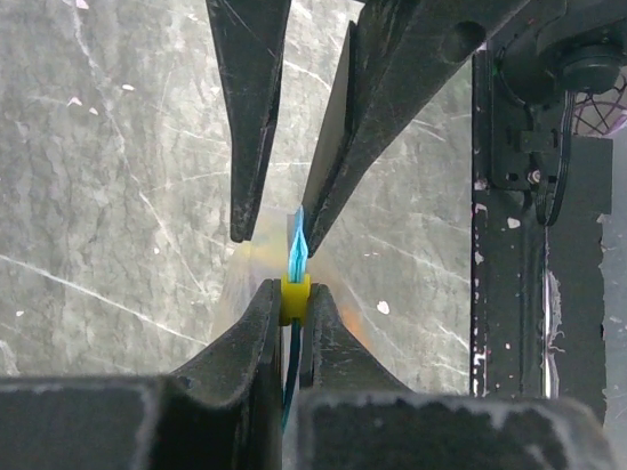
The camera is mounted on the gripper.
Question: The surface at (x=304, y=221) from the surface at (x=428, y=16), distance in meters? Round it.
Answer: 0.07

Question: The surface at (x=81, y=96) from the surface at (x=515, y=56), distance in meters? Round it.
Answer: 0.34

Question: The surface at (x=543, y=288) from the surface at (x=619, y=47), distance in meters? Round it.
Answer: 0.19

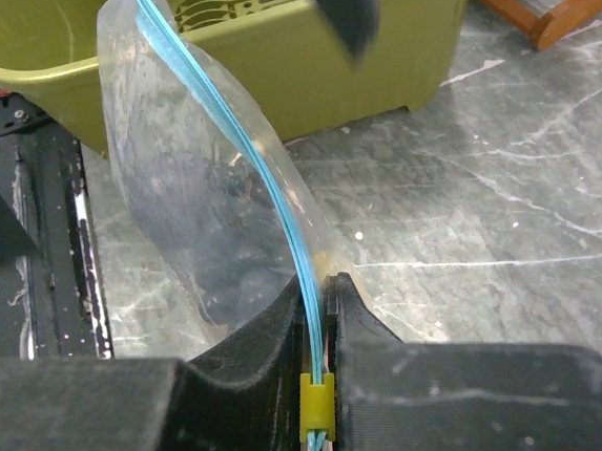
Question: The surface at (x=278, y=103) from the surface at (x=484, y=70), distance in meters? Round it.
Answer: 0.22

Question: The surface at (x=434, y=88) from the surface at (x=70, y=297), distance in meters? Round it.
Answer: 0.37

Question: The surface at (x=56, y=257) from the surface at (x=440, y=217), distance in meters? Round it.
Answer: 0.35

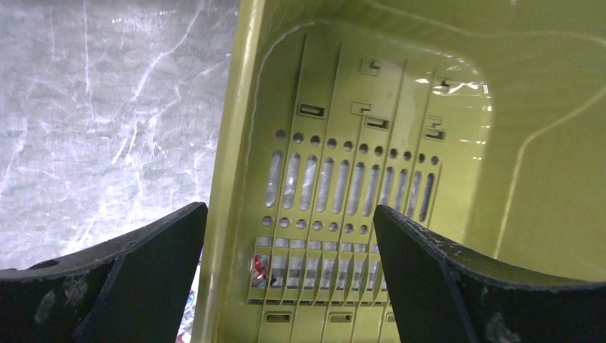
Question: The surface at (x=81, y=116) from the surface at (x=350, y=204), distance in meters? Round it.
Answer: 0.24

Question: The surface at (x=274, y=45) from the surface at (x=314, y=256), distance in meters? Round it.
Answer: 0.19

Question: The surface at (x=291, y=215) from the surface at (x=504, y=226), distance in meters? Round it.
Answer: 0.19

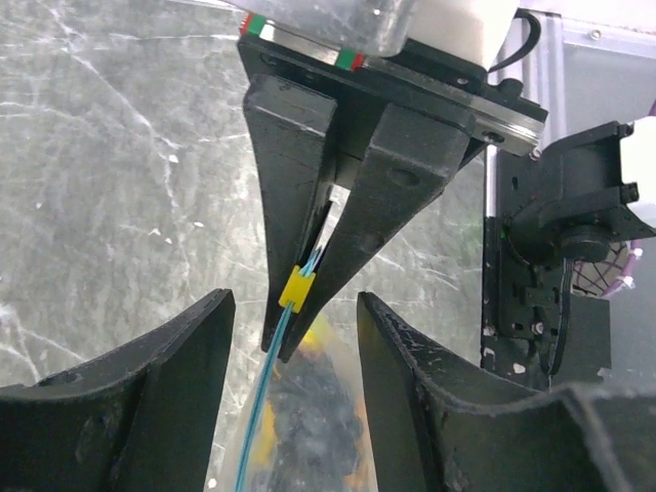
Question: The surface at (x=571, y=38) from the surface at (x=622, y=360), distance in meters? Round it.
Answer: 0.37

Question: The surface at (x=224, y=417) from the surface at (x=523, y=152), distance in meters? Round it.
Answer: 0.34

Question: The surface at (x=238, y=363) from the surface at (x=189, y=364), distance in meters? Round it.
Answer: 0.30

